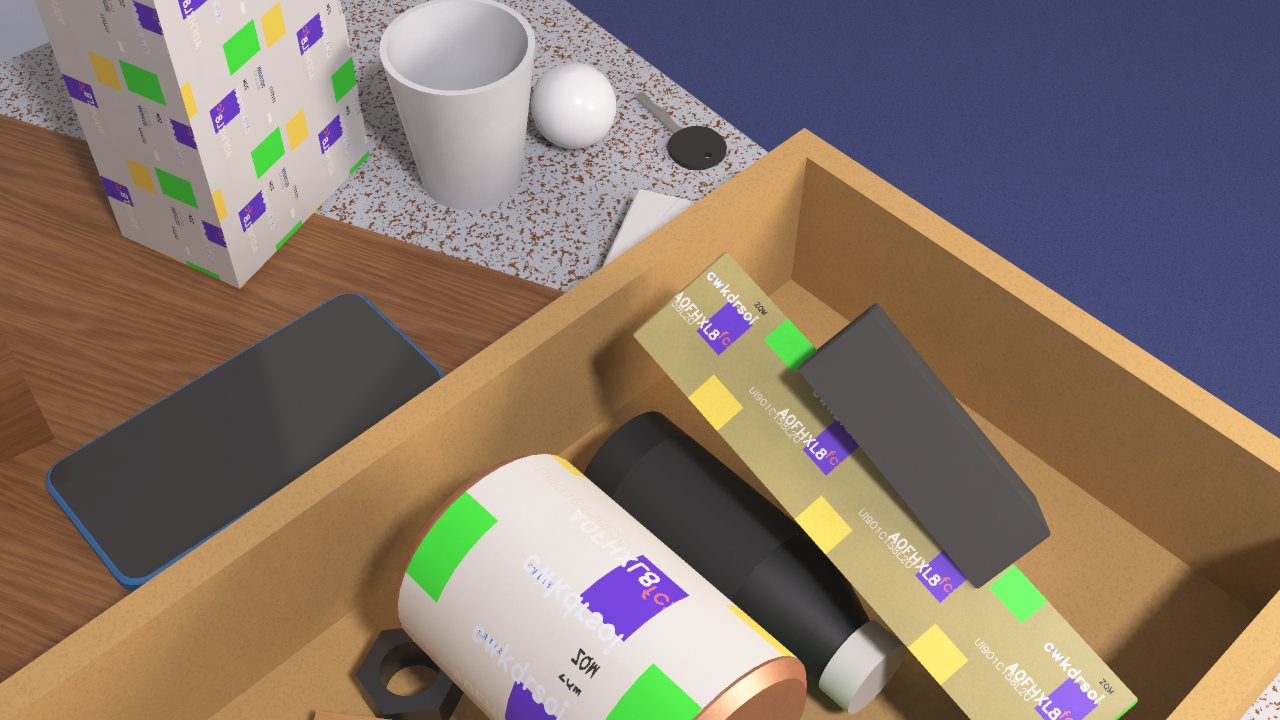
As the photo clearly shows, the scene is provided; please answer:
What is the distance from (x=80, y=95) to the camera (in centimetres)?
59.5

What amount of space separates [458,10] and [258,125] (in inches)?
4.18

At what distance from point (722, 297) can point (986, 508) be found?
11.0 cm

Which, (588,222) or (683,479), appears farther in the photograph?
(588,222)

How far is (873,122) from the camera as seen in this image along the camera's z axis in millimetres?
1793

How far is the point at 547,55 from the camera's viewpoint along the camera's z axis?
2.449 ft

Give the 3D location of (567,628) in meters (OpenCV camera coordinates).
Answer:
(-0.020, 0.075, 0.413)

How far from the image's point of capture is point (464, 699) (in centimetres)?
51.8

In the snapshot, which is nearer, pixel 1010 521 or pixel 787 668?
pixel 787 668

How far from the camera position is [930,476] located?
461mm

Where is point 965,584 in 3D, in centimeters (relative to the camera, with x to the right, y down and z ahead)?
(10.2, 7.0, 46.2)

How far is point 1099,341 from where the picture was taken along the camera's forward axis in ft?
1.74

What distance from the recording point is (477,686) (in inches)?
16.99

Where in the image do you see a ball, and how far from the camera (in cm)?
(573, 105), 67.3 cm

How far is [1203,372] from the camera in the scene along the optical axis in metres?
1.55

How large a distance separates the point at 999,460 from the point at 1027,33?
1.53 metres

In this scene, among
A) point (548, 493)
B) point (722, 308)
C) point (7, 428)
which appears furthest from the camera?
point (7, 428)

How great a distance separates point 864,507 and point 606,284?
0.13 metres

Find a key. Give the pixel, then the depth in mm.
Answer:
[688, 140], 703 mm
